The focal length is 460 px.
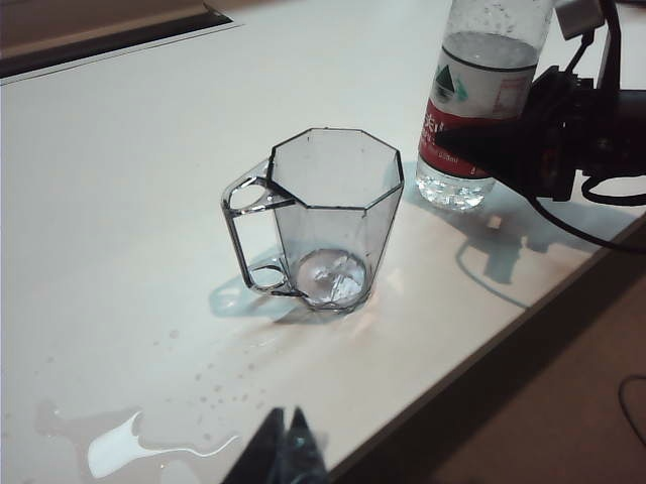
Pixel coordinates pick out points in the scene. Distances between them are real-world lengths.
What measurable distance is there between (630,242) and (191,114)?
43.2 cm

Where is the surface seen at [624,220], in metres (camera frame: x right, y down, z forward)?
(0.244, -0.019, 0.384)

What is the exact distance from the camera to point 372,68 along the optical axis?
0.562m

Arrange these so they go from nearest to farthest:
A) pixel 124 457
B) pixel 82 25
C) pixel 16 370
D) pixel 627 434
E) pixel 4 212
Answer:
pixel 124 457 → pixel 16 370 → pixel 4 212 → pixel 82 25 → pixel 627 434

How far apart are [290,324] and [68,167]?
26.4 centimetres

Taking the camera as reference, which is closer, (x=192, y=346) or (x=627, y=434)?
(x=192, y=346)

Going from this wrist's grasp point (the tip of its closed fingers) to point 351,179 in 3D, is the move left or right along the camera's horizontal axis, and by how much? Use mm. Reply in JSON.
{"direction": "right", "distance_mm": 22}

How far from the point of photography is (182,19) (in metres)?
0.645

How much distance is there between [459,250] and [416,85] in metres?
0.261

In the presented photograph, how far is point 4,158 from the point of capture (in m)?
0.420

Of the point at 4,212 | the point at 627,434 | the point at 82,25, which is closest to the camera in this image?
the point at 4,212

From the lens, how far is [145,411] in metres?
0.262

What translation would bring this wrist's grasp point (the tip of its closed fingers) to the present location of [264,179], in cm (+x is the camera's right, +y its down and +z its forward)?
(-2.8, -7.3, 15.8)

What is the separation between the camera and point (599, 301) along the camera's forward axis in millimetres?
1101

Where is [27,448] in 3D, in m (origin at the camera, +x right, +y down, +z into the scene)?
(-0.164, 0.111, 0.246)

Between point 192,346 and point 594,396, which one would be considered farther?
point 594,396

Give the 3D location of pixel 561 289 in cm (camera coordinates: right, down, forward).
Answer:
(16.7, 3.4, 33.5)

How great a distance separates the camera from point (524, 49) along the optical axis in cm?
28.2

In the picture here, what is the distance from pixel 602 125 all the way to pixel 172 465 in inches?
12.70

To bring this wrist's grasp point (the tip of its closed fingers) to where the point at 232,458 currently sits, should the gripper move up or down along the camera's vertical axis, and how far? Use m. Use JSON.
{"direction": "down", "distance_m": 0.077}

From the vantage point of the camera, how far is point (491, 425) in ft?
2.923

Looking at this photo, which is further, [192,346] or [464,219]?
[464,219]

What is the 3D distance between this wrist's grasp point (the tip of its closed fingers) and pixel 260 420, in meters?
0.180

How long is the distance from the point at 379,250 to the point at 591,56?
1.662ft

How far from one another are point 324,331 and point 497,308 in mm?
122

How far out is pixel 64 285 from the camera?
32.2 centimetres

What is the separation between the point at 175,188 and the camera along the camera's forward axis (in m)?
0.398
